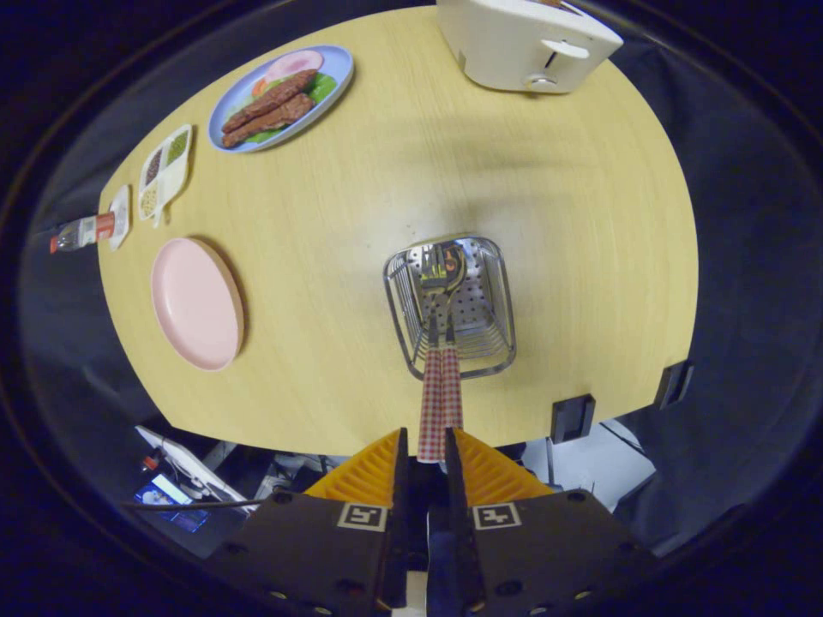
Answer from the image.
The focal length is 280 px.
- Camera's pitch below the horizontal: 72 degrees
